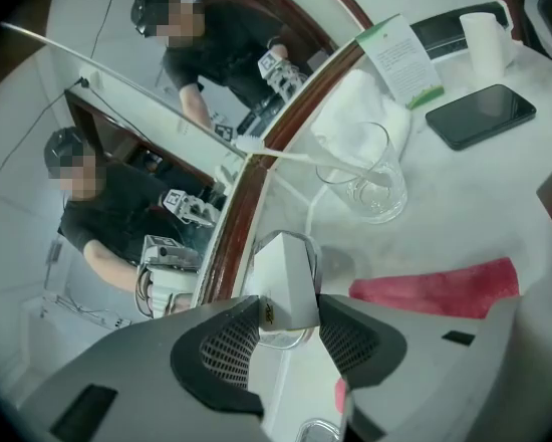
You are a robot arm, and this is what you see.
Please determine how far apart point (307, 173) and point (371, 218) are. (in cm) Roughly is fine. 11 cm.
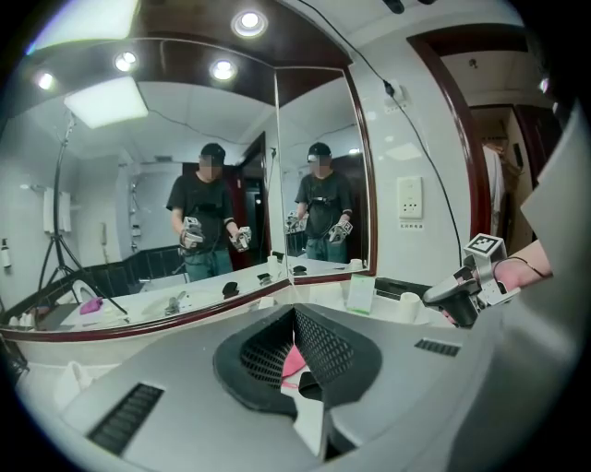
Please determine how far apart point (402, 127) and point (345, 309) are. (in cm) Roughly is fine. 74 cm.
